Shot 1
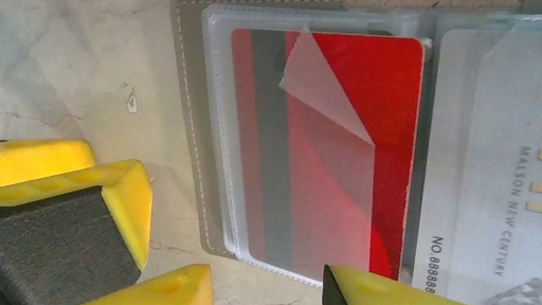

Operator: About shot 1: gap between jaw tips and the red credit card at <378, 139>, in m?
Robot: 0.049 m
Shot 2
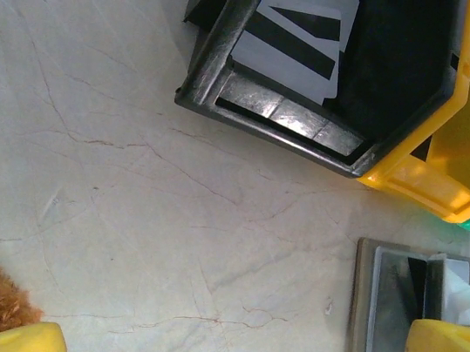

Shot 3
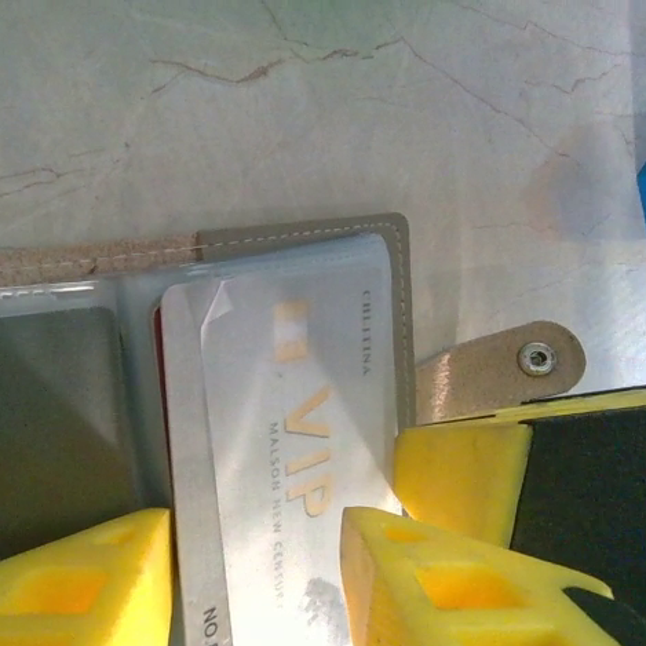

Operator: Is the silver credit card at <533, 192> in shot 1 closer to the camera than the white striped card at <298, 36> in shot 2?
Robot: yes
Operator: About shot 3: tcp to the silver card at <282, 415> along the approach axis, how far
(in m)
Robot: 0.018 m
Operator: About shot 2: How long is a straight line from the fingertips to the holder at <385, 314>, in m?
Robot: 0.206 m
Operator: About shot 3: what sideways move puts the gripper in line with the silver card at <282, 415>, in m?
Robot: right by 0.005 m
